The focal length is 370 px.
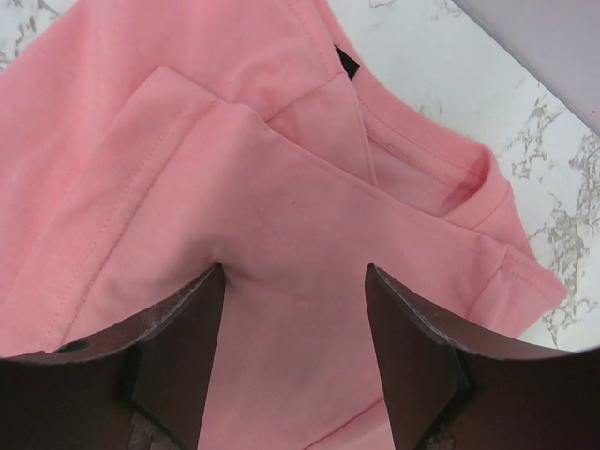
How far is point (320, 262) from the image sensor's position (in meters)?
0.153

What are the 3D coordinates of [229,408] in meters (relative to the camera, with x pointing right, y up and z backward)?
(-0.029, -0.077, -0.154)

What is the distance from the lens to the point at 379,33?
169 millimetres

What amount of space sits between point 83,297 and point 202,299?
0.052 m

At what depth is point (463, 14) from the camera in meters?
0.178

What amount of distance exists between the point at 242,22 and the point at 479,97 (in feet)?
0.395

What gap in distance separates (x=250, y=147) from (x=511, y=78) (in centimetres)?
14.3

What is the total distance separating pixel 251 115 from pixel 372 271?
75mm

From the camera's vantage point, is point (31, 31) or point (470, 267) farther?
point (470, 267)

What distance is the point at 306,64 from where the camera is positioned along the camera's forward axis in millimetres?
147

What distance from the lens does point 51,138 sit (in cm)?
13.5

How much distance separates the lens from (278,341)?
0.155 metres

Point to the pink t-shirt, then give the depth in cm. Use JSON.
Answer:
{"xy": [282, 187], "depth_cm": 14.7}

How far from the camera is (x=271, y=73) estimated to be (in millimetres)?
144

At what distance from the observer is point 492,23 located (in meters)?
0.178

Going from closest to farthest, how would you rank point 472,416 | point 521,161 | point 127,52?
point 472,416
point 127,52
point 521,161

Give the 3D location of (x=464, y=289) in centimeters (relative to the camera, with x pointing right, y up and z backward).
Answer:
(7.8, -3.0, -17.1)

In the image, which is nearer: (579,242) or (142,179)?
(142,179)
